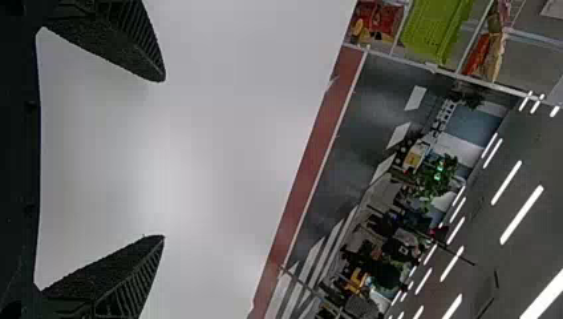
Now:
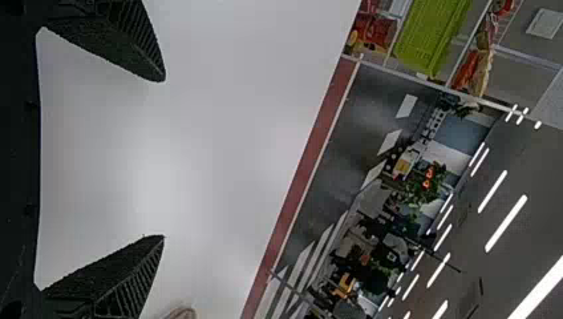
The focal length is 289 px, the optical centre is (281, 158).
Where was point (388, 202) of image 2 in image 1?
[398, 196]
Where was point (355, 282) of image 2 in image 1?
[366, 277]
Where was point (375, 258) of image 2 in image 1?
[386, 253]
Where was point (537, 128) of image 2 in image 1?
[552, 116]
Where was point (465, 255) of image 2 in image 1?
[479, 249]
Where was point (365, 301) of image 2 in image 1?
[378, 295]
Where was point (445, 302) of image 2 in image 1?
[459, 296]
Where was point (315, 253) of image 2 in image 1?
[326, 248]
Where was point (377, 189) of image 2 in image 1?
[387, 183]
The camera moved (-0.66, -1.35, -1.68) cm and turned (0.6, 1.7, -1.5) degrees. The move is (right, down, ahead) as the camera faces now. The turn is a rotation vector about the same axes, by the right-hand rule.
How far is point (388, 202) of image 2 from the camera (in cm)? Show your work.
In image 1: (398, 196)
Lens distortion: small
Without the rotation = (398, 196) rotated by (-0.6, -1.7, 1.5) degrees = (387, 202)
Parallax in x = 387 - 388 = -1 px, too small to triangulate
Depth by eye ≈ 848.0 cm
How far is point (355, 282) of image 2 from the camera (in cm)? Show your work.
In image 1: (366, 277)
Lens distortion: small
Without the rotation = (366, 277) rotated by (-0.6, -1.7, 1.5) degrees = (354, 282)
Parallax in x = 354 - 355 = -1 px, too small to triangulate
Depth by eye ≈ 732.6 cm
